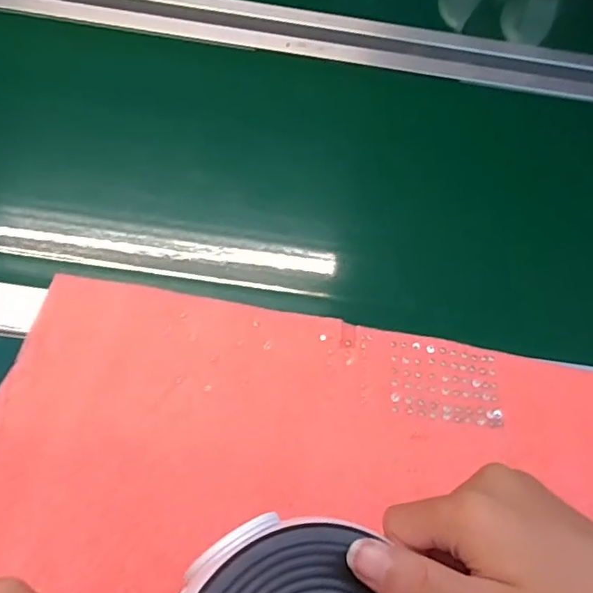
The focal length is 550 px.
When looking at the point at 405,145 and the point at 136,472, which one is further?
the point at 405,145

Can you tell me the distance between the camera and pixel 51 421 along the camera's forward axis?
35.3 cm

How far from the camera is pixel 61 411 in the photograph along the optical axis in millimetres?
358

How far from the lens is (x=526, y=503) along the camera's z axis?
0.219m

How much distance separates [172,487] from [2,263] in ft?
1.854

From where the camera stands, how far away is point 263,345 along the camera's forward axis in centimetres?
39.4

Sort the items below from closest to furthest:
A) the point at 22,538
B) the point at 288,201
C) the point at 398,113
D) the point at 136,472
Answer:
the point at 22,538, the point at 136,472, the point at 398,113, the point at 288,201

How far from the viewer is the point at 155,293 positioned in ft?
1.368

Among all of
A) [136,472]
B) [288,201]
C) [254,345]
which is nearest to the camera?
[136,472]

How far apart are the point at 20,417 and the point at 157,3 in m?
0.637

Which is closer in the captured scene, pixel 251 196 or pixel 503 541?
pixel 503 541

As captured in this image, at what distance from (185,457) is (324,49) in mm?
530

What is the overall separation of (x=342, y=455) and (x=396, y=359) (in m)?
0.083

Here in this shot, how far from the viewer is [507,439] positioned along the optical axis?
14.47 inches

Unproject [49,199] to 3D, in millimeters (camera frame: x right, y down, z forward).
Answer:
(-359, -143, 809)

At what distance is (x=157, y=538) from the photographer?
12.66 inches

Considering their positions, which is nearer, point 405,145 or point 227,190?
point 405,145

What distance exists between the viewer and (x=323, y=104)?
2.984ft

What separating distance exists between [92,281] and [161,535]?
191mm

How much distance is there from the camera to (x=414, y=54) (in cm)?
72.2

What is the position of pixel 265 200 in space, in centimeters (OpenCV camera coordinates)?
(-5.4, -17.3, 96.9)

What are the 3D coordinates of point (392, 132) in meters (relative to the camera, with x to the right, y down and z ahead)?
(0.155, -0.265, 0.851)

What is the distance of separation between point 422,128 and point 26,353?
0.667 metres
